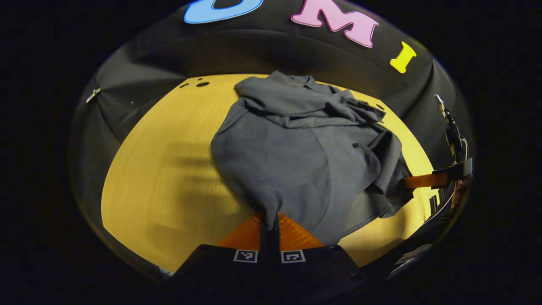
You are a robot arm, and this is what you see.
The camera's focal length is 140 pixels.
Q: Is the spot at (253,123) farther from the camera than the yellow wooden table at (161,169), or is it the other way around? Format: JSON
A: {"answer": "spot at (253,123)"}
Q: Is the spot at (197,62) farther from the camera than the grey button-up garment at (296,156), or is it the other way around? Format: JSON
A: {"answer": "spot at (197,62)"}
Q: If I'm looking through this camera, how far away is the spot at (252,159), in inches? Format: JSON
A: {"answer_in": 8}
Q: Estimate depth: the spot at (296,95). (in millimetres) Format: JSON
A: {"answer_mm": 269}
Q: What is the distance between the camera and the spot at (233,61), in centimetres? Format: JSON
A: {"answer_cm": 42}
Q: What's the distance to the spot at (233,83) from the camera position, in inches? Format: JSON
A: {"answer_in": 16}
